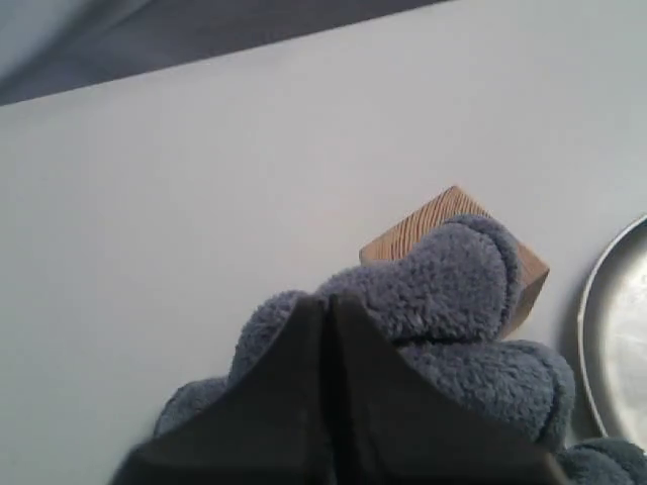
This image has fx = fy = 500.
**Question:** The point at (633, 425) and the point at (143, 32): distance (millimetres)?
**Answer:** 996 mm

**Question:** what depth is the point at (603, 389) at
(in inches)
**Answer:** 12.5 in

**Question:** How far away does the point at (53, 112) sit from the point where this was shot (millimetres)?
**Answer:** 592 mm

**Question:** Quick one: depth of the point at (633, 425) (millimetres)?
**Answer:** 307 mm

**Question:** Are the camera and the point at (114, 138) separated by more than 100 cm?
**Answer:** No

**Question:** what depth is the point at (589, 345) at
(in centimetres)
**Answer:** 33.2 cm

